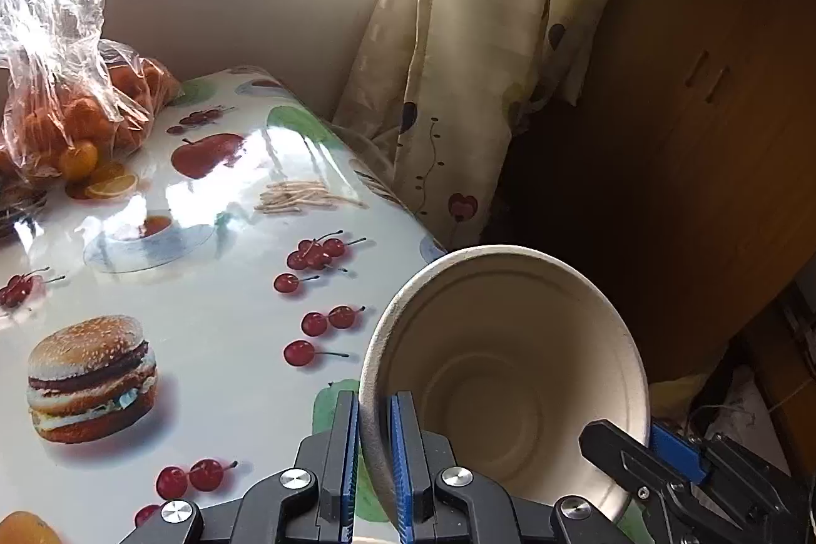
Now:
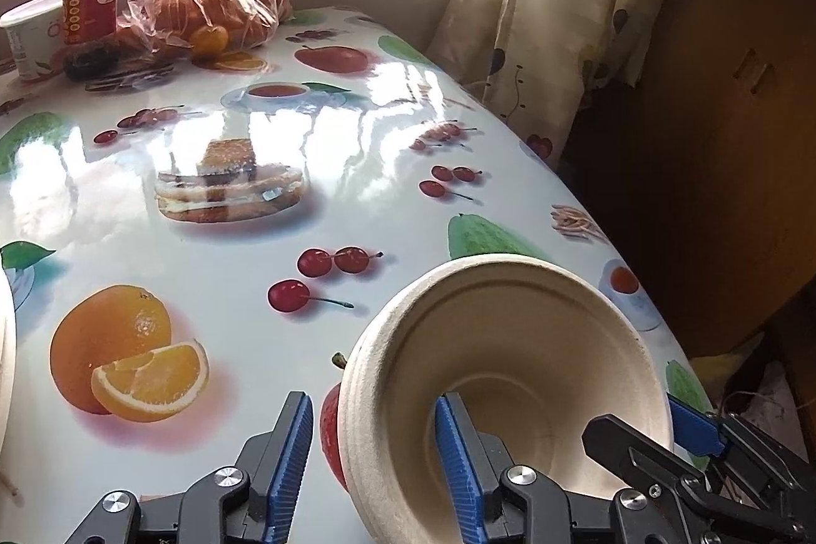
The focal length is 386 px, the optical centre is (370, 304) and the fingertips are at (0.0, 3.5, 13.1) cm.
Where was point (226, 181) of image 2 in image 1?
[85, 386]
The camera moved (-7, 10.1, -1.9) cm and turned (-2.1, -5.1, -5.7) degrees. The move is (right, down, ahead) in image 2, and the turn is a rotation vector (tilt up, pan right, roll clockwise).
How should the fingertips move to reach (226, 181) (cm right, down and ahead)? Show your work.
In image 1: (85, 386)
Lens distortion: too large to triangulate
Estimated depth ≈ 21.8 cm
Right of the camera ≈ -8.9 cm
Down from the camera ≈ -7.6 cm
From the fingertips = (right, down, depth) − fingertips = (-8.9, -7.6, 21.8) − (0.0, 3.5, 13.1) = (-8.9, -11.1, 8.7) cm
Between the fingers? no
